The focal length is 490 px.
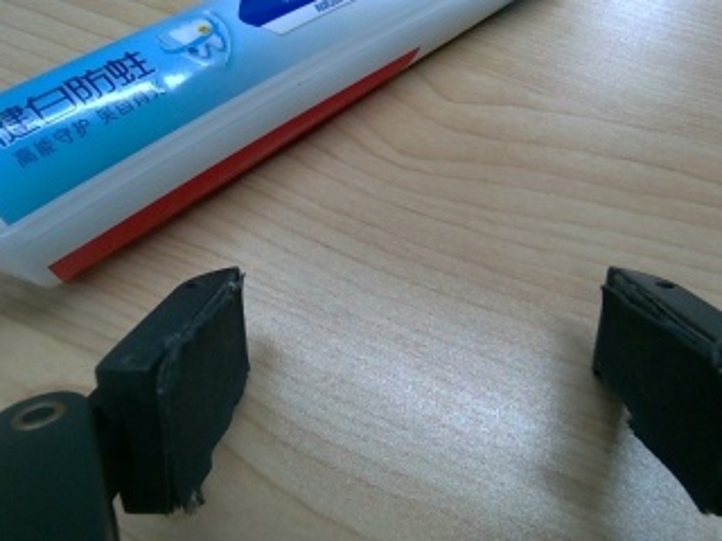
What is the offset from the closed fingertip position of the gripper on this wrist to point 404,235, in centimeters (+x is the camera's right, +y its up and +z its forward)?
(-0.2, 1.5, 1.0)

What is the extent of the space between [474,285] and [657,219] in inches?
2.03

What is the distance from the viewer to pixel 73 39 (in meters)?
0.164

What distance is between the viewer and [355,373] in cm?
10.6

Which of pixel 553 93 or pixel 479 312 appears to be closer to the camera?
pixel 479 312

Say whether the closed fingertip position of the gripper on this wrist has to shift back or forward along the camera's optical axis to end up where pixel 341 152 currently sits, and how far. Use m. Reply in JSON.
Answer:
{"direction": "forward", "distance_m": 0.024}

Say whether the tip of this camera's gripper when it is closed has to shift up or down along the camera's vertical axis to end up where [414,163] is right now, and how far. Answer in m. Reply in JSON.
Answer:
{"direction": "up", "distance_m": 0.035}

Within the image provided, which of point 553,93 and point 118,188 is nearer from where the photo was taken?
point 118,188

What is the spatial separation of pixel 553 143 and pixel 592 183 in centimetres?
1.6

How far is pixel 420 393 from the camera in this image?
0.103m

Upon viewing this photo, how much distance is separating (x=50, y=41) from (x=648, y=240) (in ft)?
0.629

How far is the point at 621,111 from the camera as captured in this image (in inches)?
5.48

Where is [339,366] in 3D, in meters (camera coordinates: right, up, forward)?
(-0.005, -0.021, 0.107)

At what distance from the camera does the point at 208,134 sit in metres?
0.109

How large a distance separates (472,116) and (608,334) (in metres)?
0.080

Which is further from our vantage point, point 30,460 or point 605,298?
point 605,298

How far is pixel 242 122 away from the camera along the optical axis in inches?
4.46

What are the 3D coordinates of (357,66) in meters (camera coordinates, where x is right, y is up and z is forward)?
(-0.001, 0.053, 0.127)

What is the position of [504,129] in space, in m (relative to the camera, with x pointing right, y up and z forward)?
(0.041, 0.040, 0.137)

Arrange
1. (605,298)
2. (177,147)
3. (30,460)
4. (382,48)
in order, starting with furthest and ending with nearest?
(382,48) > (177,147) > (605,298) > (30,460)

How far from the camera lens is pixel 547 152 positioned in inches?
5.23

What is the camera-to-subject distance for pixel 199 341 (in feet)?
0.234

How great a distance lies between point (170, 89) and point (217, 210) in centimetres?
3.3

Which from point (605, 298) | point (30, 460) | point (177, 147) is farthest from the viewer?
point (177, 147)

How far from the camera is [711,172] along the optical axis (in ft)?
0.419

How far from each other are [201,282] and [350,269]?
1.62 inches

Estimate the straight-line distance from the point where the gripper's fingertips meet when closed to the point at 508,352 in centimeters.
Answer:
2.4
